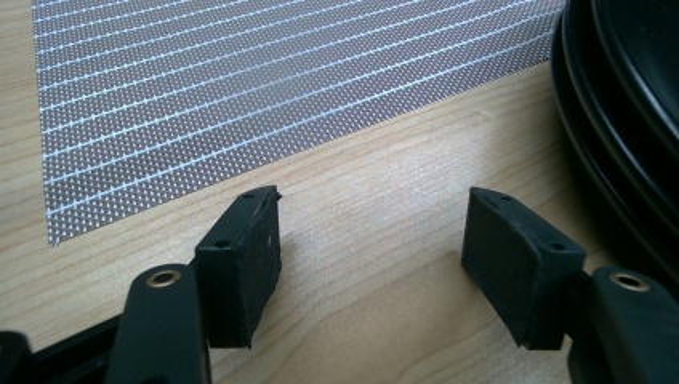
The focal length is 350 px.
The camera is separated from the spot at pixel (349,69) by 6 in.
The camera depth at the spot at pixel (128,244) is 4 in.
From where the picture was taken, the spot at pixel (391,316) is about 4 in away.
Between the spot at pixel (479,216) and the spot at pixel (234,42), the one that lies farther from the camera is the spot at pixel (234,42).
Checking the spot at pixel (221,42) against the spot at pixel (36,157), the one with less depth is the spot at pixel (36,157).
The 3D distance between the spot at pixel (479,216) and the spot at pixel (221,42) comes to 5 in.
